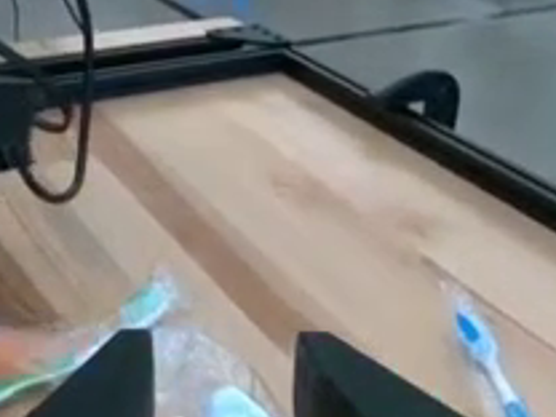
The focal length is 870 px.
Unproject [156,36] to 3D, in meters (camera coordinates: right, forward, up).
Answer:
(-0.122, 0.853, 0.170)

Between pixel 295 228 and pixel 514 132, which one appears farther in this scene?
pixel 514 132

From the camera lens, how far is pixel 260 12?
3976 millimetres

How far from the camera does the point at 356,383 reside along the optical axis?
0.090 metres

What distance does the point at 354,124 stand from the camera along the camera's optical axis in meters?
0.721

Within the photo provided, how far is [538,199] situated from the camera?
23.63 inches

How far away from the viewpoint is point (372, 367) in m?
0.096

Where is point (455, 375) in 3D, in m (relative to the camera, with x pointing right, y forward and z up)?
(0.085, 0.444, -0.082)

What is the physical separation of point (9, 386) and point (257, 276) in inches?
6.53

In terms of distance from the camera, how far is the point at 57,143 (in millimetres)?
648

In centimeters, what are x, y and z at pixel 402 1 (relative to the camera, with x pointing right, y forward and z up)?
(56.6, 422.7, 97.3)

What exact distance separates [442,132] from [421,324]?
0.792 ft

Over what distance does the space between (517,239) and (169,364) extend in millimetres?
255

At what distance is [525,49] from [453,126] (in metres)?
3.166

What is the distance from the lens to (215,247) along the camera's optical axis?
534 millimetres

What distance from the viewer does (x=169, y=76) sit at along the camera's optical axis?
2.522 feet

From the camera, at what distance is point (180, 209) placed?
57.3 cm

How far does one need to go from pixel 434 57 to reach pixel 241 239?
3149mm

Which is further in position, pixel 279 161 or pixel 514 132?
pixel 514 132

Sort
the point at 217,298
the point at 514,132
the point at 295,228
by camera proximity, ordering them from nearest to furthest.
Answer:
the point at 217,298 → the point at 295,228 → the point at 514,132

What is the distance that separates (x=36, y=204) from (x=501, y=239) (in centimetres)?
29.9

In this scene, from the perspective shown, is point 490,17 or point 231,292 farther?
point 490,17

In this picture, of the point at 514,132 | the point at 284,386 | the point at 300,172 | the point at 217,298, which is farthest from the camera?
the point at 514,132
